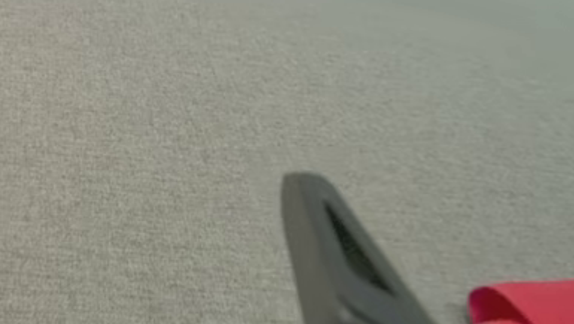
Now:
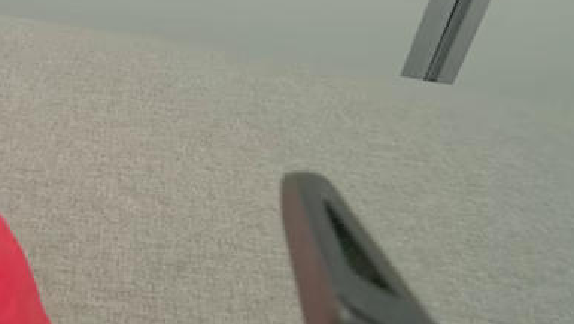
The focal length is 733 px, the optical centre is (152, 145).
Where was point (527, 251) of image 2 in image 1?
[361, 150]
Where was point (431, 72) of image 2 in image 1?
out of view
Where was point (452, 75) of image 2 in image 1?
out of view
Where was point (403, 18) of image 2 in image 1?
out of view
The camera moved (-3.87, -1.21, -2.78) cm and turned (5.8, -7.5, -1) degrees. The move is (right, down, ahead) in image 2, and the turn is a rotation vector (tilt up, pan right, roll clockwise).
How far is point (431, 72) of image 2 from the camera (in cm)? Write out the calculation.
Same point in image 1: out of view, so can't triangulate
Depth ≈ 84.5 cm
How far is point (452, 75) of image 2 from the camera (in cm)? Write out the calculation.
Same point in image 1: out of view, so can't triangulate
Depth ≈ 84.8 cm
